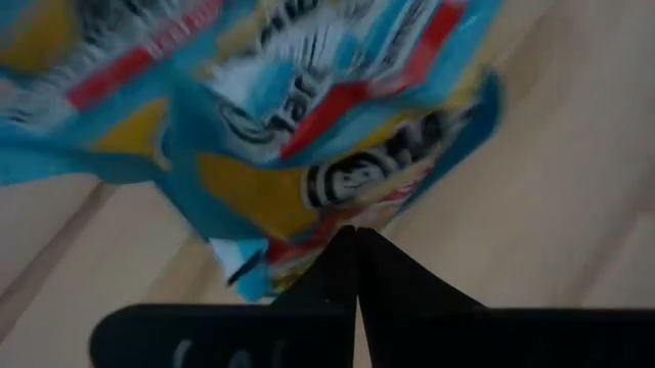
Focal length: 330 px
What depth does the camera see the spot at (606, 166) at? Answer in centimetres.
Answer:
21.5 centimetres
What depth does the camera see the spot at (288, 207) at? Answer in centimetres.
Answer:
15.1 centimetres
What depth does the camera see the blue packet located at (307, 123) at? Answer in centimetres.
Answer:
15.0 centimetres
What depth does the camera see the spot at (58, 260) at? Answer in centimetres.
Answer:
16.4 centimetres
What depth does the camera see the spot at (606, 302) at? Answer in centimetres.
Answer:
22.0 centimetres
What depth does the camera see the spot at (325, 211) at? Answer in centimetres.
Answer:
15.1 centimetres
